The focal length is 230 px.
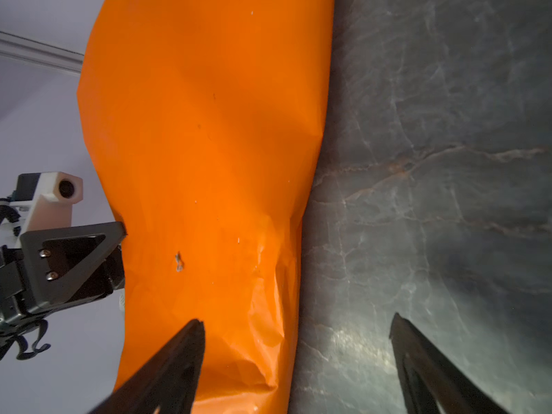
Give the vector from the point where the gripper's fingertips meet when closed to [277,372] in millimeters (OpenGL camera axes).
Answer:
(-7, -48, -51)

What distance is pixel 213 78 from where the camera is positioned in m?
0.146

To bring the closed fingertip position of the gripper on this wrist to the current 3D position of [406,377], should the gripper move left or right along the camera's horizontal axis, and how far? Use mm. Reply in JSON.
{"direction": "right", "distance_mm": 38}

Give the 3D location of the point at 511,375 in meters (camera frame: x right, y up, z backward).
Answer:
(0.095, -0.064, -0.087)

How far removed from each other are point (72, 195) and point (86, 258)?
10.9 cm

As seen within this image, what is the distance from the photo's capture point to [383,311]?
124 millimetres

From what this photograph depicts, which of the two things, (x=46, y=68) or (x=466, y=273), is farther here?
(x=46, y=68)

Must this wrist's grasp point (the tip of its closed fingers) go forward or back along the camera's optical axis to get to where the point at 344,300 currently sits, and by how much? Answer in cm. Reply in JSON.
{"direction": "forward", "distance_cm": 4.6}

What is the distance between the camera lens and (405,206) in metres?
0.110

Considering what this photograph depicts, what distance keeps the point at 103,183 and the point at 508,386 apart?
329 millimetres

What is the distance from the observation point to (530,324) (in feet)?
0.267

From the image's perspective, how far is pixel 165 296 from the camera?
0.210m

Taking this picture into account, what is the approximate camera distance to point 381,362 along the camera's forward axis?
128 millimetres

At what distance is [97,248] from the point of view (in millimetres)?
240

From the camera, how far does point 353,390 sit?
0.144 metres

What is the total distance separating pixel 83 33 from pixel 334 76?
21.61 inches

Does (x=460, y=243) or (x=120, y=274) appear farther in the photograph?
(x=120, y=274)

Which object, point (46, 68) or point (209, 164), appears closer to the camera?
point (209, 164)

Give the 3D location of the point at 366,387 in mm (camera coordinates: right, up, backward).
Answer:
(55, -101, -137)

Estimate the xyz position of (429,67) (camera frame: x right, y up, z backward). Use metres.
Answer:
(0.069, 0.059, -0.096)

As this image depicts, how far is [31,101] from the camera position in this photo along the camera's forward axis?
0.513 metres

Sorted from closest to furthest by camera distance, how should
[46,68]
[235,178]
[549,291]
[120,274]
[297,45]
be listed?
[549,291]
[297,45]
[235,178]
[120,274]
[46,68]

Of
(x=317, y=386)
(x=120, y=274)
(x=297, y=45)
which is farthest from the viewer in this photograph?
(x=120, y=274)

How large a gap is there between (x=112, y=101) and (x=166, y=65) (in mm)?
81

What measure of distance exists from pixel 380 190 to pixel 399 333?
0.208ft

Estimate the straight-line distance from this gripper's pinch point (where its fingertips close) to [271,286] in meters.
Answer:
0.045

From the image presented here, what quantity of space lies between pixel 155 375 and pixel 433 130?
0.133m
